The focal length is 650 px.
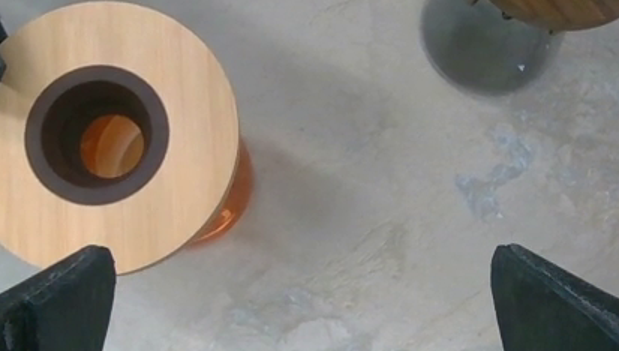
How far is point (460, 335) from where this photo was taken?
0.401 meters

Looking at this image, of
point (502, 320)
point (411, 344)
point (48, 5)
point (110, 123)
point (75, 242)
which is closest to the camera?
point (502, 320)

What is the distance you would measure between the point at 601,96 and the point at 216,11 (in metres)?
0.258

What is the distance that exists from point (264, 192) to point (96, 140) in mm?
138

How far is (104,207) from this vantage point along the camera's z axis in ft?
0.891

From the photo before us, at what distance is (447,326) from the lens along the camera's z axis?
15.81 inches

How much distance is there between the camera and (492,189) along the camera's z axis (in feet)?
1.360

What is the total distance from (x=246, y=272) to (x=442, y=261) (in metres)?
0.123

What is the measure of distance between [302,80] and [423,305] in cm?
16.3

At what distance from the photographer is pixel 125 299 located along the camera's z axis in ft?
1.331

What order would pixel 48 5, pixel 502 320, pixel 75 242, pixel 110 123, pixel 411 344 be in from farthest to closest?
pixel 48 5 → pixel 411 344 → pixel 110 123 → pixel 75 242 → pixel 502 320

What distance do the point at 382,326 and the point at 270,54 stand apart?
18.8 cm

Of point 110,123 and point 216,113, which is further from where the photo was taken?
point 110,123

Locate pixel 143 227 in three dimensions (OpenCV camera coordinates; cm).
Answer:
(-6.9, 2.2, 27.0)

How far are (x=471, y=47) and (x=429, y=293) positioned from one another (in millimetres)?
161

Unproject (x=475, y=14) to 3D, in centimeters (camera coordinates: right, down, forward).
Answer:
(10.9, -10.6, 42.9)

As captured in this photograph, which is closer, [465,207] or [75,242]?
[75,242]

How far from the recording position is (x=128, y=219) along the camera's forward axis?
10.65 inches

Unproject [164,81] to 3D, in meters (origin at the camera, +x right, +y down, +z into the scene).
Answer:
(-0.062, -0.040, 0.280)

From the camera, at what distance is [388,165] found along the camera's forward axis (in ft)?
1.369

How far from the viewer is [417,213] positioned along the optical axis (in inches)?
16.24

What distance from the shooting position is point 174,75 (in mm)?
281

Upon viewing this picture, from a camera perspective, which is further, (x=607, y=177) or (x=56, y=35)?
(x=607, y=177)
